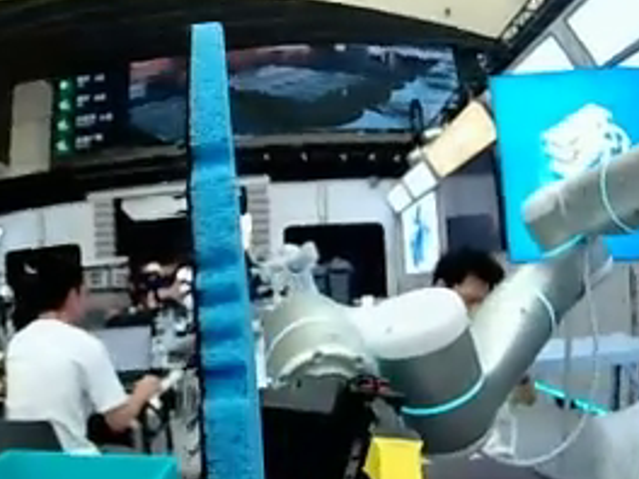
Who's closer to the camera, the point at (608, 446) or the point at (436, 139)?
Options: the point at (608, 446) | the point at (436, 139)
the point at (608, 446)

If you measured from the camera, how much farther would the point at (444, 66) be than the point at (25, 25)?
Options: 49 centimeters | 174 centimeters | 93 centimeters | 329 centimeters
174 centimeters

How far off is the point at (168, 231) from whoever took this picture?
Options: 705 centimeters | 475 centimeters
705 centimeters

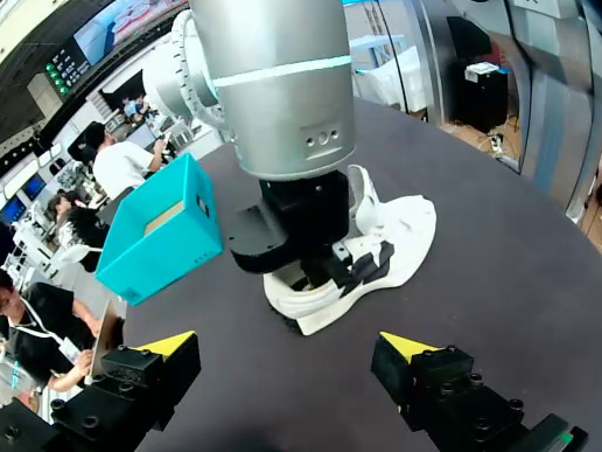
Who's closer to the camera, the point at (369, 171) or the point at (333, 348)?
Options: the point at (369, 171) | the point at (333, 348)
the point at (333, 348)

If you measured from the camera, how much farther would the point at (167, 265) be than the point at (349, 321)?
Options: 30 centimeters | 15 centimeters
15 centimeters

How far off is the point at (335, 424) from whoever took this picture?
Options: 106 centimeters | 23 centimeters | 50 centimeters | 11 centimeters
23 centimeters

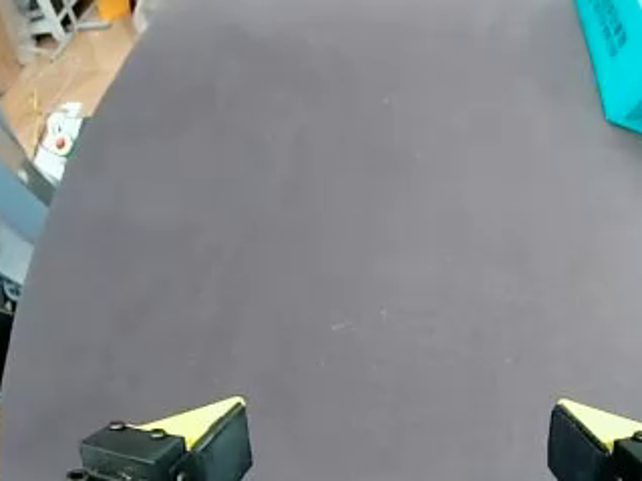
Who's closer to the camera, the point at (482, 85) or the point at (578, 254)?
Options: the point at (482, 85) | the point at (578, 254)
the point at (578, 254)

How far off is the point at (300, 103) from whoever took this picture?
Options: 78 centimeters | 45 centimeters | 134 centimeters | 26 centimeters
45 centimeters

